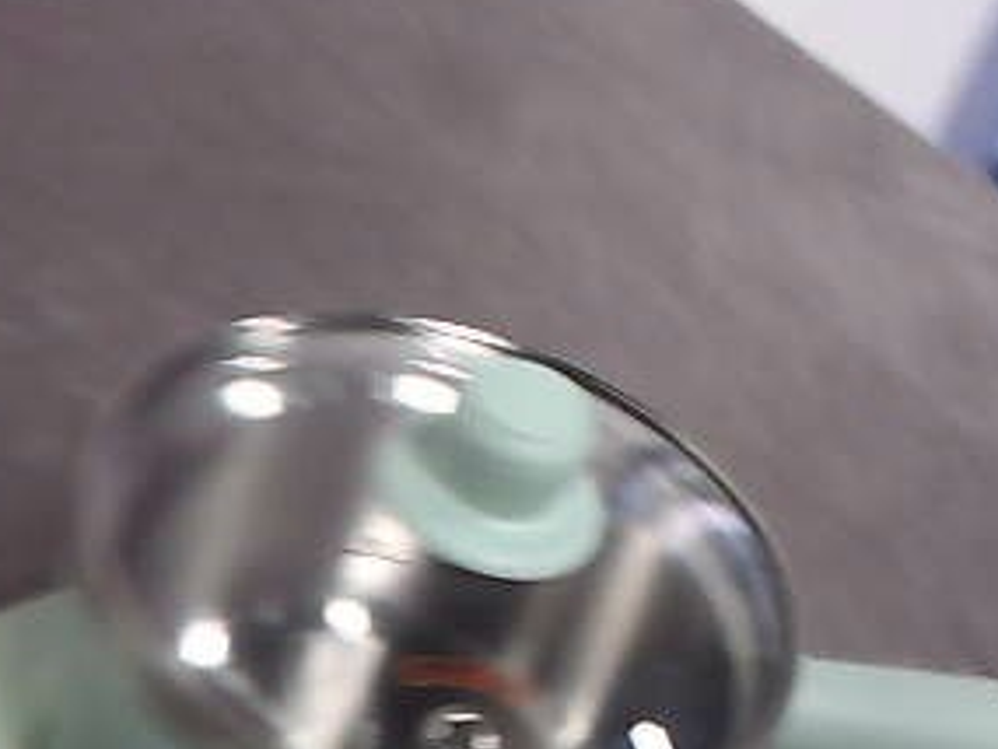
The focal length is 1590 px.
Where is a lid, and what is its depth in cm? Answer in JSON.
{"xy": [407, 568], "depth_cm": 32.1}
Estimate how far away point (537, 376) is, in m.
0.332
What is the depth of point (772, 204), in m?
0.840
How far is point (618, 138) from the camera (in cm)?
83.2
